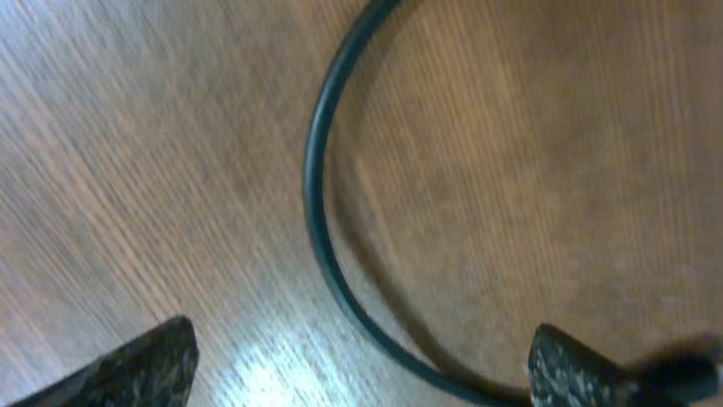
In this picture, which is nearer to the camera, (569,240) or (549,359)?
(549,359)

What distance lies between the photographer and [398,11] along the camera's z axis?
108mm

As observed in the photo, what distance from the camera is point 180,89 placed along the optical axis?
0.368ft

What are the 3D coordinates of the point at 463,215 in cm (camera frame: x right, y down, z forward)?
(3.2, 0.4, 12.7)

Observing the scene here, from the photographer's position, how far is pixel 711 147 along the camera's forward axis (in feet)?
0.404

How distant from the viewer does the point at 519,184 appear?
12.5 cm

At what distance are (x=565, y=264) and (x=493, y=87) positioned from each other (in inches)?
2.55

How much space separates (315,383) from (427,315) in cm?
4.7

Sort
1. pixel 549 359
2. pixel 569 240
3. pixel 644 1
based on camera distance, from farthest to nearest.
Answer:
1. pixel 569 240
2. pixel 644 1
3. pixel 549 359

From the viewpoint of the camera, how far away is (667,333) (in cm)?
14.6

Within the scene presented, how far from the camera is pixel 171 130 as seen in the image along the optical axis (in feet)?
0.379

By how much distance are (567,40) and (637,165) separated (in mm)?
46

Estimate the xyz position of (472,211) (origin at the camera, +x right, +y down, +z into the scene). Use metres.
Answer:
(0.035, 0.003, 0.127)

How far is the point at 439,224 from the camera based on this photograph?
12.8 cm

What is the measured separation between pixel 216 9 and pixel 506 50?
79 millimetres

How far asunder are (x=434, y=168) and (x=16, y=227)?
0.415 ft

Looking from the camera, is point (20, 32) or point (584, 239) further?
point (584, 239)

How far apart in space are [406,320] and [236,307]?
0.186 ft

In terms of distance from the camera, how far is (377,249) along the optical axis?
13.0 centimetres

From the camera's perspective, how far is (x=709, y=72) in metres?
0.115

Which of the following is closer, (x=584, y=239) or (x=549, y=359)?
(x=549, y=359)

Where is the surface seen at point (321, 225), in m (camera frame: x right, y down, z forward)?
(-0.012, 0.006, 0.121)

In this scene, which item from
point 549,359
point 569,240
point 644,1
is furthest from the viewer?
point 569,240
